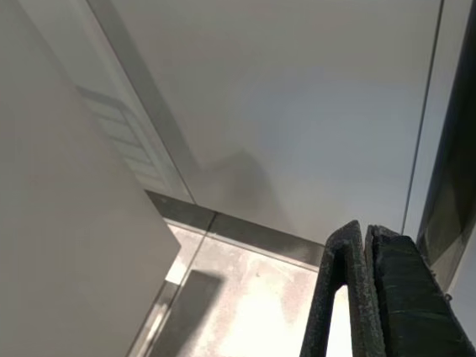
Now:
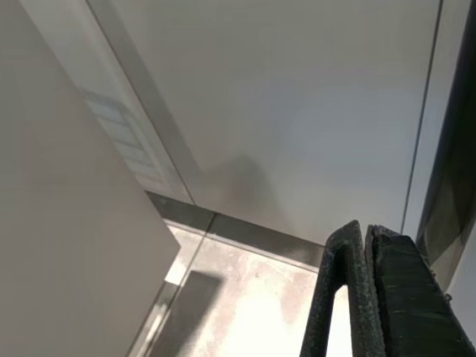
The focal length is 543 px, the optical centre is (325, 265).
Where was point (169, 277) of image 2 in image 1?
[169, 276]
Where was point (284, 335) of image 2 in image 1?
[285, 335]
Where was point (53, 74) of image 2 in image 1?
[53, 73]
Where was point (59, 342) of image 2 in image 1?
[59, 341]
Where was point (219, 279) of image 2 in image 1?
[220, 278]
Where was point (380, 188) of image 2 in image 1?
[381, 187]
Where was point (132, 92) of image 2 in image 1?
[132, 91]
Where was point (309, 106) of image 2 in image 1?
[310, 105]
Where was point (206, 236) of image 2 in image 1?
[207, 235]
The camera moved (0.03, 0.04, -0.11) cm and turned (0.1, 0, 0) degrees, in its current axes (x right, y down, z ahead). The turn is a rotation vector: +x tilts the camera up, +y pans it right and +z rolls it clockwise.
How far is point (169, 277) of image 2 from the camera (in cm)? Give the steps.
Same point in image 1: (169, 276)
Lens distortion: small
Corrected for the turn = (169, 276) rotated by (-0.1, 0, 0) degrees = (169, 277)
Parallax in x = 169 - 169 = 0 px, too small to triangulate
Depth ~ 84.8 cm
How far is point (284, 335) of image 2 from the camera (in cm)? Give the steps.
Same point in image 1: (285, 335)
Lens distortion: small
Corrected for the turn = (285, 335) rotated by (-0.1, 0, 0) degrees = (285, 336)
Parallax in x = 285 - 284 = 1 px, too small to triangulate
Depth ~ 81.3 cm
